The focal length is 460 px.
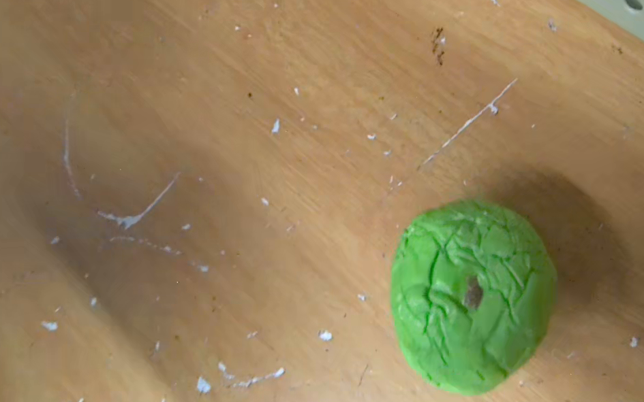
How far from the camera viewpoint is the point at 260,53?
0.901ft

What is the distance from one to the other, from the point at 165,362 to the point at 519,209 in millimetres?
198

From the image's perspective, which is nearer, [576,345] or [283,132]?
[576,345]

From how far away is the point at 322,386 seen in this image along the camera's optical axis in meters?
0.217

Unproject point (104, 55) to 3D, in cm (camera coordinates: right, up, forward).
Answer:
(-12.9, 8.1, 32.0)

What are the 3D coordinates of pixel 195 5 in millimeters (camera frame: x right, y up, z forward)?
(-71, 106, 301)

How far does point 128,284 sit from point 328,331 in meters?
0.122

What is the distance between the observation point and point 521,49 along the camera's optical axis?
215mm

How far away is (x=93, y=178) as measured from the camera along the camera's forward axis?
0.992ft

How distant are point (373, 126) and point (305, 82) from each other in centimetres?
4.7

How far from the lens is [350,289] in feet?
0.730

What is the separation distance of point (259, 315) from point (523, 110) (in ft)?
0.529

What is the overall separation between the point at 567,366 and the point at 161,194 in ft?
0.751

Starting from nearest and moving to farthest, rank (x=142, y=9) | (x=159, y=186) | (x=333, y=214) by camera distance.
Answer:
1. (x=333, y=214)
2. (x=159, y=186)
3. (x=142, y=9)

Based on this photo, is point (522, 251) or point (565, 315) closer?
point (522, 251)

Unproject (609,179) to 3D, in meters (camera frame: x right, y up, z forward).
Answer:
(0.128, 0.009, 0.186)

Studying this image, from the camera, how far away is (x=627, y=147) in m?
0.186

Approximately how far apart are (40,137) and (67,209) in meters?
0.052

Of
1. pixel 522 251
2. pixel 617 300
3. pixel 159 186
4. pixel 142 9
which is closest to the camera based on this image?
pixel 522 251

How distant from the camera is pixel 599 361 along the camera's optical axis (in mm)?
171

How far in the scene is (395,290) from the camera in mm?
159

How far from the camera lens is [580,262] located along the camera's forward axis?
18.3cm

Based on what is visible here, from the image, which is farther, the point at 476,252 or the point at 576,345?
the point at 576,345
